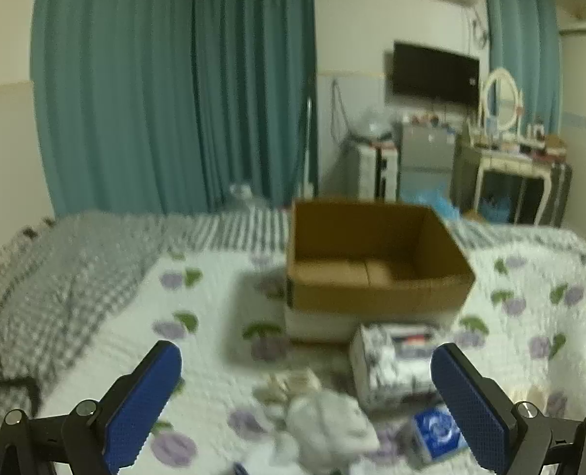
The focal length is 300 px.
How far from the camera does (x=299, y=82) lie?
2.030 metres

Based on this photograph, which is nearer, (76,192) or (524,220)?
(76,192)

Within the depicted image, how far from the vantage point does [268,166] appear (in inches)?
89.13

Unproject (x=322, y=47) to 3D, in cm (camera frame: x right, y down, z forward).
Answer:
(19.6, -139.0, 186.3)

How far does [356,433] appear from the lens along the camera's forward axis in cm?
19.4

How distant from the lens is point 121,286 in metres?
0.393

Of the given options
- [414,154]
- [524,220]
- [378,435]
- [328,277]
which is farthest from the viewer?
[524,220]

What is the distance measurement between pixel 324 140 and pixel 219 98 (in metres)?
0.858

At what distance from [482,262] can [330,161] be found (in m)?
1.841

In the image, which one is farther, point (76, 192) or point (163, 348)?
point (76, 192)

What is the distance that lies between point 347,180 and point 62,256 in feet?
6.339

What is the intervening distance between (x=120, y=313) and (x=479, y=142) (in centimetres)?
227.3

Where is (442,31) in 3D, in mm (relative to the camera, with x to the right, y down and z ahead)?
(1105, -1599, 1671)

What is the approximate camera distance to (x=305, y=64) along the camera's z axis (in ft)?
6.477

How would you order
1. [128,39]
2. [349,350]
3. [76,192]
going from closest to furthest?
[349,350]
[76,192]
[128,39]

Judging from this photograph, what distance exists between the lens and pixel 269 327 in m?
0.377

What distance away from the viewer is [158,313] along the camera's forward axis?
0.386m

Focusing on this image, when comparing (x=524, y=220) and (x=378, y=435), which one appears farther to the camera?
(x=524, y=220)

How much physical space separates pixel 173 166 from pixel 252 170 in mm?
690

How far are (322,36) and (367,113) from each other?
2.226 feet

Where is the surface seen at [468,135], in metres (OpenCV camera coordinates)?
(1.286, -0.783, 1.862)

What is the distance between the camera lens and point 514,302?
1.205 ft

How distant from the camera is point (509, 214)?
6.923ft
